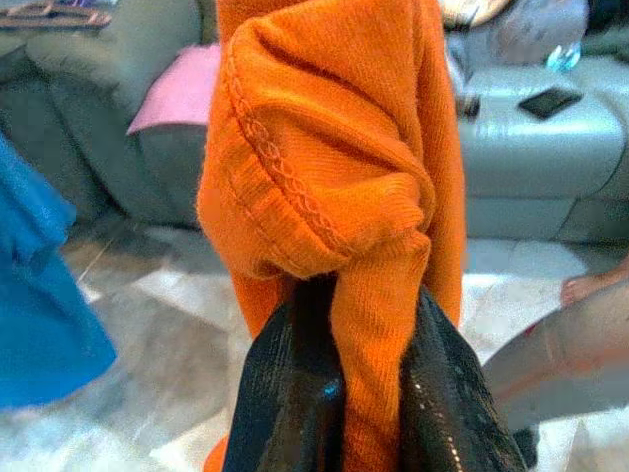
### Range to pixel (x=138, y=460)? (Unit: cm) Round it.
Pixel (x=138, y=460) appears at a camera distance of 79 centimeters.

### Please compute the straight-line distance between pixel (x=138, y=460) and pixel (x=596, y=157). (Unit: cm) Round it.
The segment joining pixel (x=138, y=460) and pixel (x=596, y=157) has a length of 119 centimeters.

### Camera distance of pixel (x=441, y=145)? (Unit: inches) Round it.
Relative to the camera, pixel (x=441, y=145) sits at a depth of 4 inches.

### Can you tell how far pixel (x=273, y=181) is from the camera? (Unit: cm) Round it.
From the viewpoint of this photo, pixel (x=273, y=181) is 6 centimeters away.

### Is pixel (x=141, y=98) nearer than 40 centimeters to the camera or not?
No.

